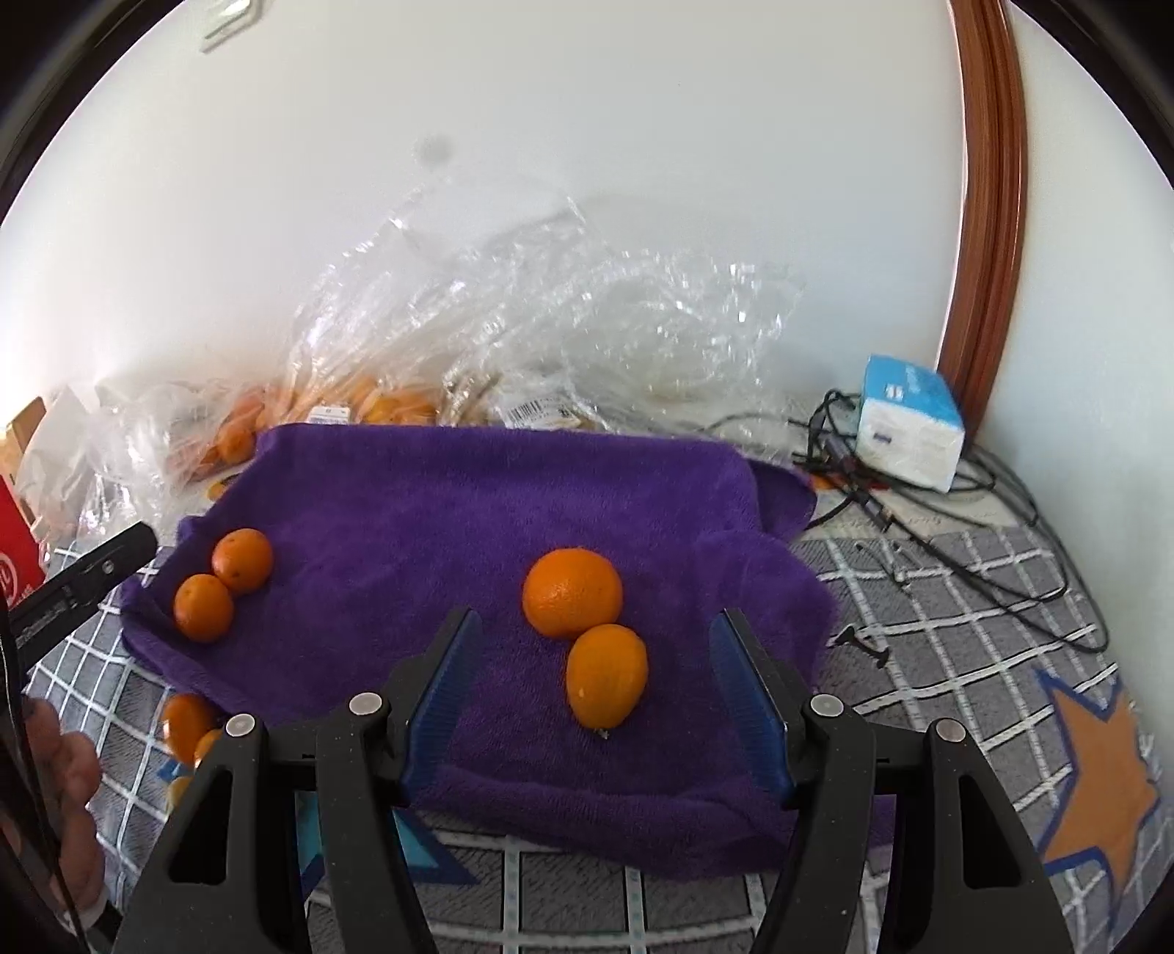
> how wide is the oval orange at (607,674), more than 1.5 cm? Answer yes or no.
yes
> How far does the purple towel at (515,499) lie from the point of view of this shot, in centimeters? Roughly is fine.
~27 cm
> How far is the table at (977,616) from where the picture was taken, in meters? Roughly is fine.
~0.19 m
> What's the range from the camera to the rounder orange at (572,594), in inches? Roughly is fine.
~7 in
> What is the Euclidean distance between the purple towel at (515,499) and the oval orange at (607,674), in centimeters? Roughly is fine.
~14 cm
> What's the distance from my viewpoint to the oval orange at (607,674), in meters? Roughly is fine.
~0.16 m
